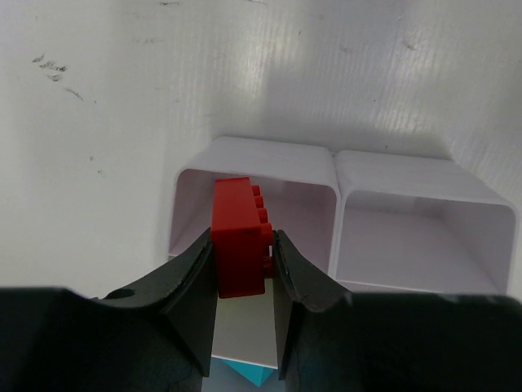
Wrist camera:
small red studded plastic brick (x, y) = x=236, y=265
